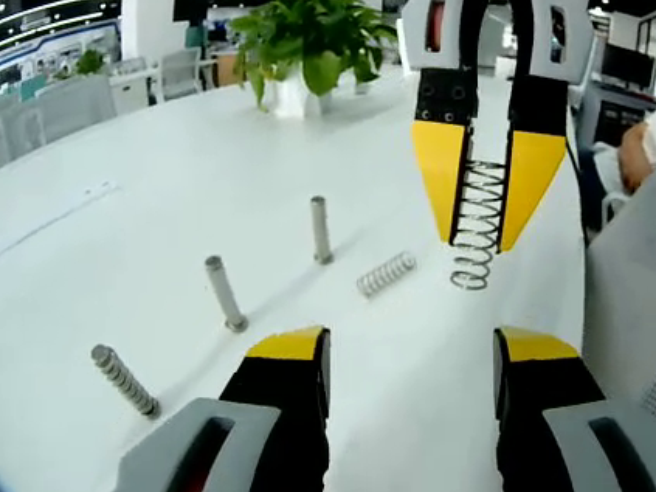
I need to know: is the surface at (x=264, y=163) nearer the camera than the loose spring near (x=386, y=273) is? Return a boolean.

False

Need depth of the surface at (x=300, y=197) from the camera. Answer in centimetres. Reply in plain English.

The camera sees the surface at (x=300, y=197) at a depth of 37.2 centimeters.

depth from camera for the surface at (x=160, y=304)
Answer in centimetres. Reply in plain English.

The range from the camera to the surface at (x=160, y=304) is 23.9 centimeters.

